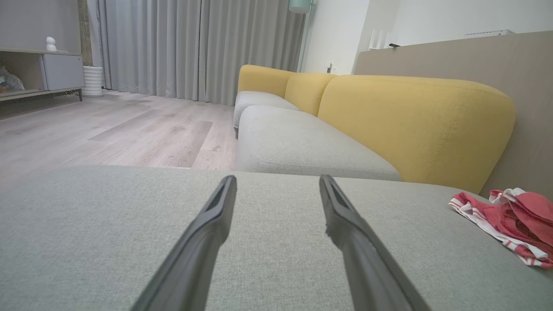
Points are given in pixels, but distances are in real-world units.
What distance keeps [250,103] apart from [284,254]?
1.60m

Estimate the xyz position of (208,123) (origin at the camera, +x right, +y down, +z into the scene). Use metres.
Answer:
(-0.706, -0.429, 2.189)

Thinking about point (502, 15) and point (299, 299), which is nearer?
point (299, 299)

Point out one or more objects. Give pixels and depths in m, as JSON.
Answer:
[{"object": "white figurine", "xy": [51, 42], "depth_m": 1.928}]

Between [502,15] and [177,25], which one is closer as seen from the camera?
[502,15]

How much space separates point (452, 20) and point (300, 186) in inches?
61.69

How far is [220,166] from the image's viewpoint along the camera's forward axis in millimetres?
1310

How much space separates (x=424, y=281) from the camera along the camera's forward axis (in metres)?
0.24

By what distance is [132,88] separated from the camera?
3.19 m

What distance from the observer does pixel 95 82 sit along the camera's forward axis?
2.45 metres

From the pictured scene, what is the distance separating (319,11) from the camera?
2704 mm

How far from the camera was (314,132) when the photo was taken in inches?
36.37

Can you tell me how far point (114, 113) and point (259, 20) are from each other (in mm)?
2425

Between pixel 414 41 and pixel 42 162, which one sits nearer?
pixel 42 162

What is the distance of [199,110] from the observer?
2.73 m

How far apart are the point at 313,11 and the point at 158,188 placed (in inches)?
137.60

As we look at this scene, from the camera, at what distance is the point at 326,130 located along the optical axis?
1.04 metres

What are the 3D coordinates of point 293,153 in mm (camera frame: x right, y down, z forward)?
(57, -36, 691)
